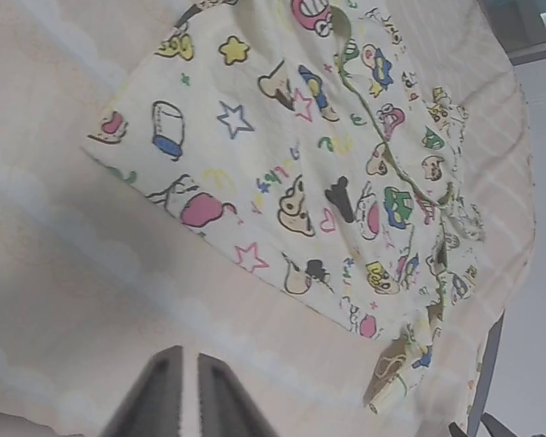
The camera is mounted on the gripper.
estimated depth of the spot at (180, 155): 18.2cm
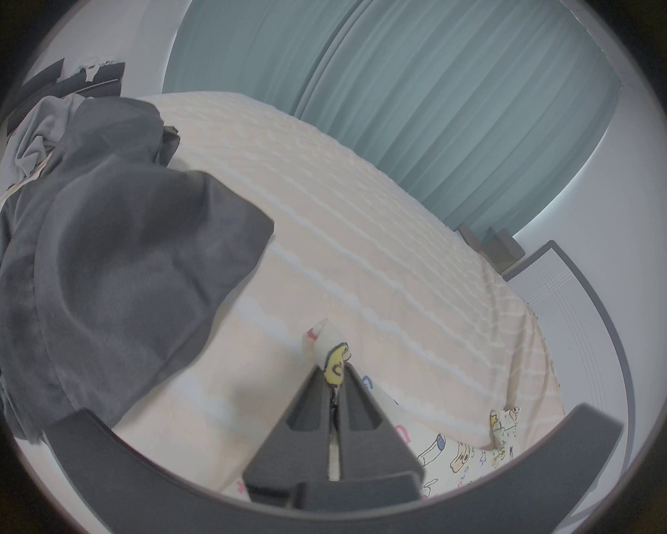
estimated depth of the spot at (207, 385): 9.6cm
